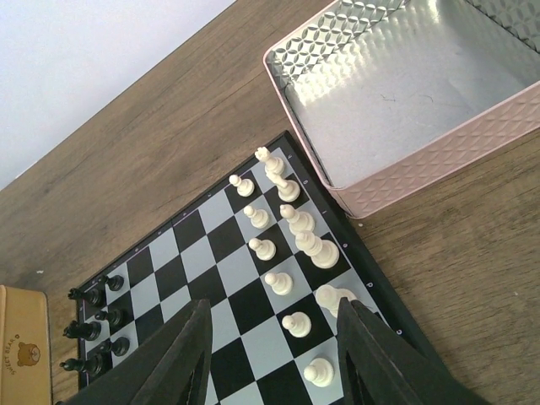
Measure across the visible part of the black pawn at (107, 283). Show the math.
Real size ≈ 2.3 cm
Edge pixels: (99, 283), (123, 283)
Size in pixels = 123 − 99 = 24 px
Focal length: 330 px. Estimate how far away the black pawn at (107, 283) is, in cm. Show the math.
Distance from the camera = focal length × real size / size in pixels = 330 × 2.3 / 24 = 31.6 cm
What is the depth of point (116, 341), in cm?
28.3
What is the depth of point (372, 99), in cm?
28.2
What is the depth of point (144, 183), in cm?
39.6
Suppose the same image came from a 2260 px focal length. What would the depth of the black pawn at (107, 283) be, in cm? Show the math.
Distance from the camera = focal length × real size / size in pixels = 2260 × 2.3 / 24 = 216.6 cm
